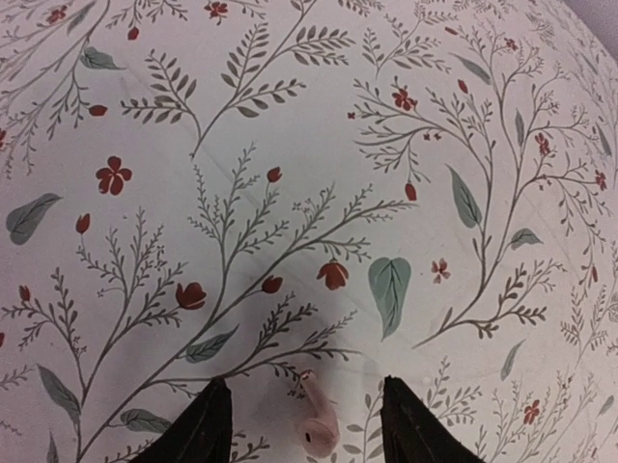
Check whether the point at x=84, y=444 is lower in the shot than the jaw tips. Yep
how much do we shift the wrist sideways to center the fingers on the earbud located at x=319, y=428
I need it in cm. 0.5 right
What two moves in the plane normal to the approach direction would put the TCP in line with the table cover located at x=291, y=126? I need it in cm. 0.7 left, 6.7 up
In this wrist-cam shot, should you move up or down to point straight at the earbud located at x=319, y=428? down
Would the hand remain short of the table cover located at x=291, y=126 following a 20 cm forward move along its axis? Nope
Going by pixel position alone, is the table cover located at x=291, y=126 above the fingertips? Yep
